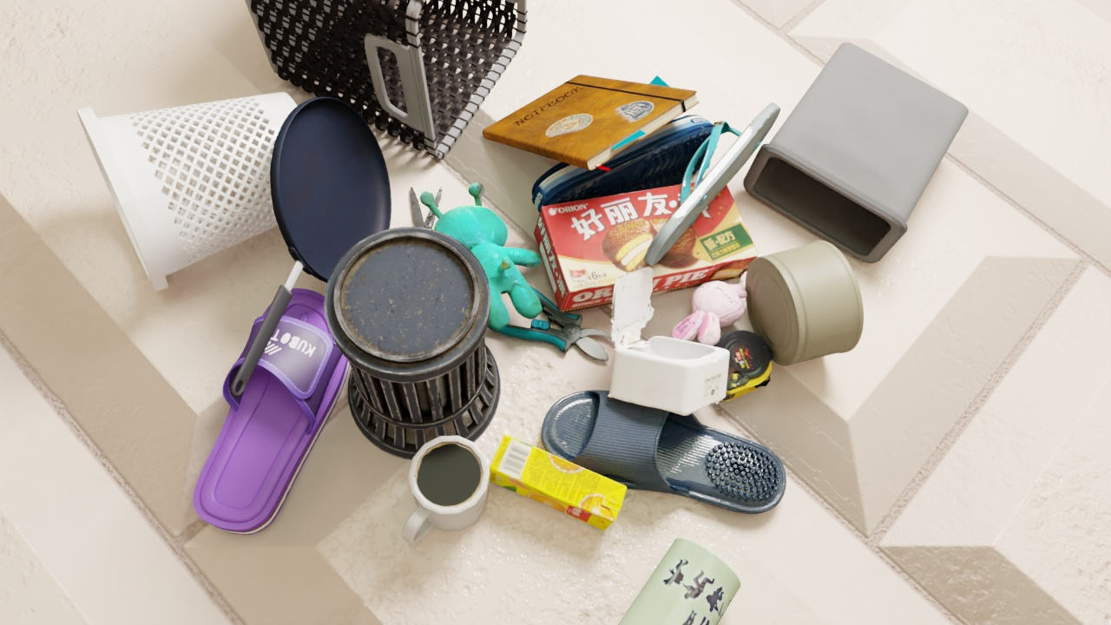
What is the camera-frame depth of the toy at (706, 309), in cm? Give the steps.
Opposite edges: (672, 335), (744, 283)
Real size across the line of sight ≈ 10.1 cm
Apparent size = sqrt((744 - 672)^2 + (335 - 283)^2) = 89 px
Focal length ≈ 800 px
Depth = focal length * real size / apparent size = 800 * 10.1 / 89 = 90.8 cm
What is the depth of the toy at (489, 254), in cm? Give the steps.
Opposite edges: (425, 191), (504, 326)
Real size across the line of sight ≈ 17.6 cm
Apparent size = sqrt((504 - 425)^2 + (326 - 191)^2) = 156 px
Depth = focal length * real size / apparent size = 800 * 17.6 / 156 = 90.3 cm
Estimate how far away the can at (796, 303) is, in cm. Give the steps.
Opposite edges: (788, 249), (819, 358)
Real size across the line of sight ≈ 12.4 cm
Apparent size = sqrt((819 - 788)^2 + (358 - 249)^2) = 113 px
Depth = focal length * real size / apparent size = 800 * 12.4 / 113 = 87.8 cm
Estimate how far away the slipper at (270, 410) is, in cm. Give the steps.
Opposite edges: (322, 295), (206, 521)
Real size across the line of sight ≈ 25.8 cm
Apparent size = sqrt((322 - 206)^2 + (521 - 295)^2) = 254 px
Depth = focal length * real size / apparent size = 800 * 25.8 / 254 = 81.3 cm
